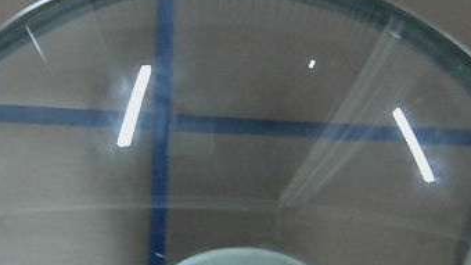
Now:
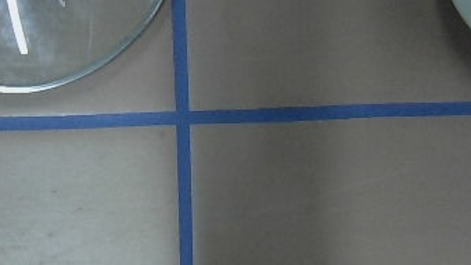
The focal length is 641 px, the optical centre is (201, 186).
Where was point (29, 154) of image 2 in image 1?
out of view
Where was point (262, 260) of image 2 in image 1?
out of view
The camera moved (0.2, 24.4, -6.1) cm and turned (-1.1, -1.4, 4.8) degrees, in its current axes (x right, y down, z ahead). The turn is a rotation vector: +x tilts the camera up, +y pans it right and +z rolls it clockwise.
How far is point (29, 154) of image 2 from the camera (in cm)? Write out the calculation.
Same point in image 1: out of view, so can't triangulate
Depth ≈ 46.8 cm
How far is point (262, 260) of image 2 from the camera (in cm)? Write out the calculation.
Same point in image 1: out of view, so can't triangulate
Depth ≈ 48.4 cm
